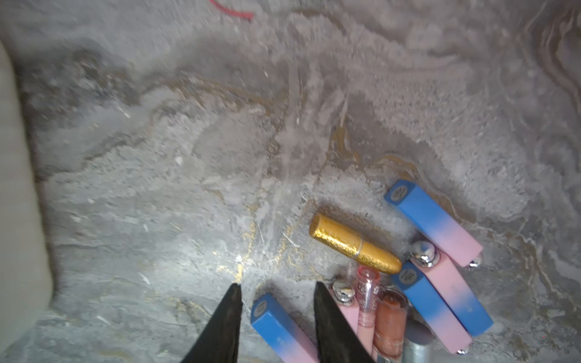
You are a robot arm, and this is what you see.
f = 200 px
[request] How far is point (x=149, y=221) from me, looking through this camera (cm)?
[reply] 16.0 centimeters
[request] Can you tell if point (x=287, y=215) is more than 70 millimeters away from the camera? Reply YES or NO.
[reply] YES
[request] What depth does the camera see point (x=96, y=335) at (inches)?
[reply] 7.0 inches
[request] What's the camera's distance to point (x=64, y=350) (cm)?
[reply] 18.1 centimeters
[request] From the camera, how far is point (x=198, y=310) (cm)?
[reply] 17.4 centimeters
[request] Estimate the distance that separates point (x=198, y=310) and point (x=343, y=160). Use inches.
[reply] 6.6 inches
